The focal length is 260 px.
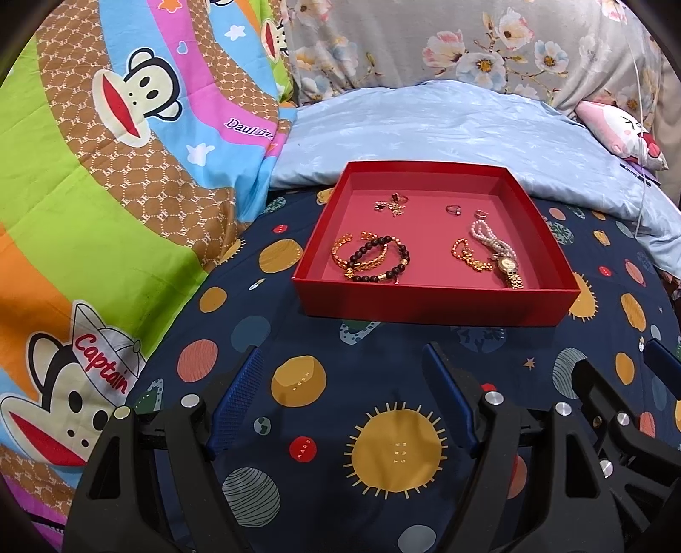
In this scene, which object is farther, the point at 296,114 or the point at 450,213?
the point at 296,114

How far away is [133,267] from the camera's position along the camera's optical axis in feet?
0.73

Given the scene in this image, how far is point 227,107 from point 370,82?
2.344 feet

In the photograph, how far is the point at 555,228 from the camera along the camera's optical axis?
0.27m

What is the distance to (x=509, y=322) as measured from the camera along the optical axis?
7.31 inches

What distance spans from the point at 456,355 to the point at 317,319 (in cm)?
12.4

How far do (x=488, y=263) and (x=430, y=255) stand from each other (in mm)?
65

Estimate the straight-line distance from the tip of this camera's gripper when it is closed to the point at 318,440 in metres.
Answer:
0.09

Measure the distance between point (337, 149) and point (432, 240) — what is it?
0.878ft

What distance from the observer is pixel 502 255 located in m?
0.24

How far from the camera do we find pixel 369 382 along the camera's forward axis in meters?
0.18

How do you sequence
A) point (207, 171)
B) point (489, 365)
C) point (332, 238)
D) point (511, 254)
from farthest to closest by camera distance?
point (207, 171), point (332, 238), point (511, 254), point (489, 365)

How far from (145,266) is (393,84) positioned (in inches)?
43.74

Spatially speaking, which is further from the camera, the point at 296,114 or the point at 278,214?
the point at 296,114

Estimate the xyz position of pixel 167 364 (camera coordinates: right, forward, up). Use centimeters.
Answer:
(-17.8, 21.6, -9.0)

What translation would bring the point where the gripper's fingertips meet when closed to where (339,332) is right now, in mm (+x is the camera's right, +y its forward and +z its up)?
(-1, 88, -12)

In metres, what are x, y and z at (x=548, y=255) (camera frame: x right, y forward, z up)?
(0.207, 0.199, 0.021)

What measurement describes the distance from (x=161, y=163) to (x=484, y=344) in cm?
46.6

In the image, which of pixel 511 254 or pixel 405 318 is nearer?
pixel 405 318

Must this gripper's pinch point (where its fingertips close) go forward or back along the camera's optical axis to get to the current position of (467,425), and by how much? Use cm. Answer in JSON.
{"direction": "back", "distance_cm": 7.0}

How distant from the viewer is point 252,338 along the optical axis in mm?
229

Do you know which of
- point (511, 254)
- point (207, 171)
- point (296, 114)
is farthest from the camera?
point (296, 114)

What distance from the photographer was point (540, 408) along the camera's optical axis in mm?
137

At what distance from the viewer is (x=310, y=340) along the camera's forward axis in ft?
0.72

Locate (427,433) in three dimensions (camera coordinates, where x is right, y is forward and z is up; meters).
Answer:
(0.060, 0.150, -0.108)

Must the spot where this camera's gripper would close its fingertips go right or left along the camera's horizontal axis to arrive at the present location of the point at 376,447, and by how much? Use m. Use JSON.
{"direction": "right", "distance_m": 0.024}

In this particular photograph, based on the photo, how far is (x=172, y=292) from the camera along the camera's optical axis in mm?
261
